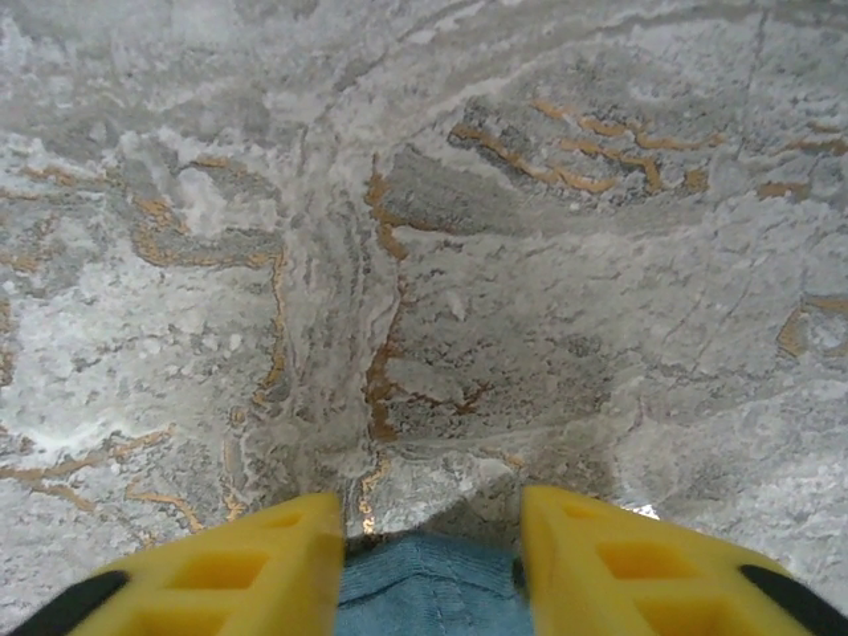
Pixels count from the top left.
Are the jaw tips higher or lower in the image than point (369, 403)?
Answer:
lower
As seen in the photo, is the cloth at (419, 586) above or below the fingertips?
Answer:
below
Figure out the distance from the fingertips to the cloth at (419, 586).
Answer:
0.014 m
